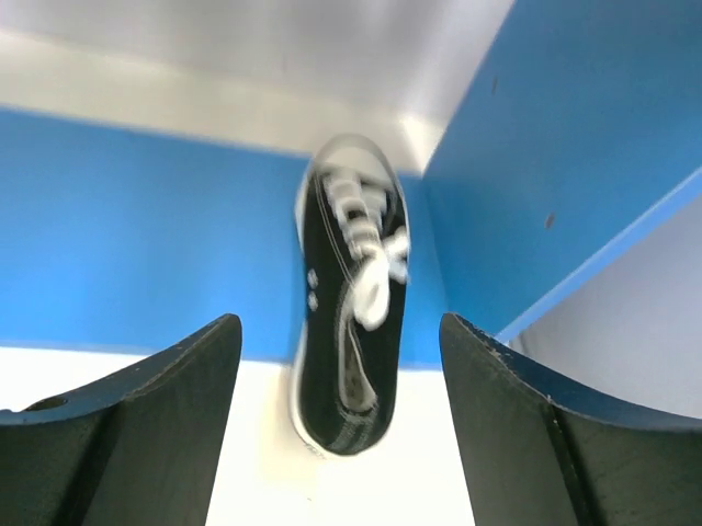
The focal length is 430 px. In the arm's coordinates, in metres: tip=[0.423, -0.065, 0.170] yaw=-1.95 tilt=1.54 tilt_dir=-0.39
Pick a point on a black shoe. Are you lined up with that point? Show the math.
Black shoe: pixel (349, 210)
Spot straight below the gripper: (282, 444)
Gap right in the picture: about 0.019 m
Gap up in the picture: about 0.124 m
Picture right, in the arm's axes = (cos(yaw), sin(yaw)) = (cos(-1.95), sin(-1.95)) = (-0.370, -0.929)
Picture up, in the arm's axes = (-sin(yaw), cos(yaw)) = (0.929, -0.370)
Move = gap right * picture right + gap up * picture up = 0.019 * (-0.370, -0.929) + 0.124 * (0.929, -0.370) = (0.108, -0.064) m
Goal = tip + move = (0.423, -0.065) + (0.108, -0.064) = (0.531, -0.129) m
Length of the move = sqrt(0.108^2 + (-0.064)^2) = 0.126 m
Lined up (within 0.02 m)? 0.126 >= 0.02, so no
